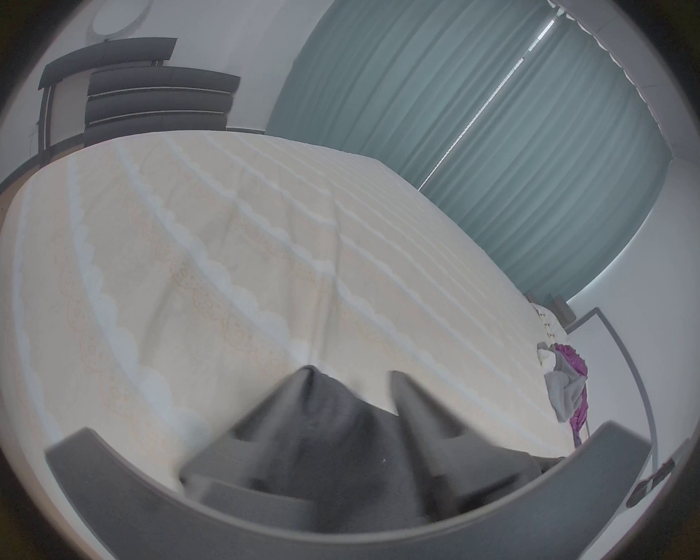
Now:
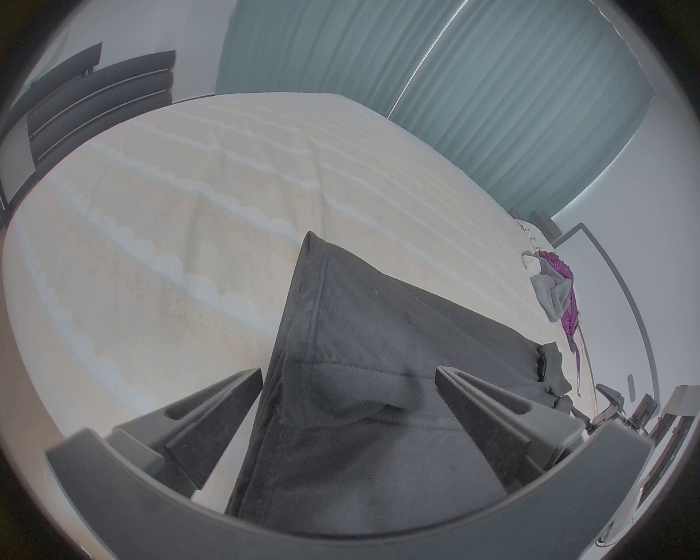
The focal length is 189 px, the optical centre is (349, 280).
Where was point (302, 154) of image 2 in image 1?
[324, 223]
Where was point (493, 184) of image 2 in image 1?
[511, 264]
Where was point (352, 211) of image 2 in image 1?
[366, 309]
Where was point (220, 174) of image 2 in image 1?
[222, 230]
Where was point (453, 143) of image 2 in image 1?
[478, 220]
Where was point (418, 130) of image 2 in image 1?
[445, 204]
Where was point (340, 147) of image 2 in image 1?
[368, 219]
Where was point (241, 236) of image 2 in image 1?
[219, 328]
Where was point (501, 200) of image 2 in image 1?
[518, 281]
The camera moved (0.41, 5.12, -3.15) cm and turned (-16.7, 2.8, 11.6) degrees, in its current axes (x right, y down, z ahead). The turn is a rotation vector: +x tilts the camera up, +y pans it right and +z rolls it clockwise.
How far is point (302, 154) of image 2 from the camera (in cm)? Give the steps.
Match in image 1: (324, 223)
Lens distortion: too large to triangulate
Estimated depth ≈ 23.4 cm
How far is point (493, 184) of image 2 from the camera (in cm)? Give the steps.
Match in image 1: (511, 264)
Lens distortion: too large to triangulate
Estimated depth ≈ 124.2 cm
